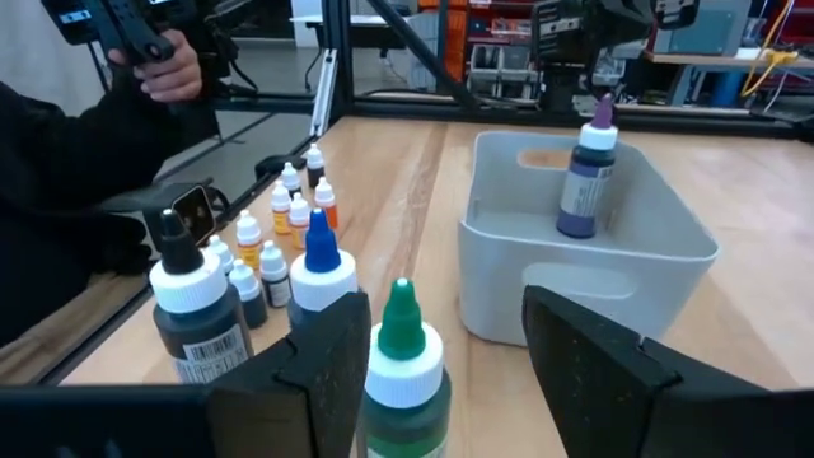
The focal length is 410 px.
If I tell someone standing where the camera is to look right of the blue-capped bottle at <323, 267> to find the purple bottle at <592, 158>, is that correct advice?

yes

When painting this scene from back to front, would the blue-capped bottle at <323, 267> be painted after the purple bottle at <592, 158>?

yes

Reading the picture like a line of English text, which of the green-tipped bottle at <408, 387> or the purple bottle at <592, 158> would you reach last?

the purple bottle

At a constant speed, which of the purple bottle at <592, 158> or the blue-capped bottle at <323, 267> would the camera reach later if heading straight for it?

the purple bottle

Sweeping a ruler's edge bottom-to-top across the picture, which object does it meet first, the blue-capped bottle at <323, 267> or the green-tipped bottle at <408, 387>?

the green-tipped bottle

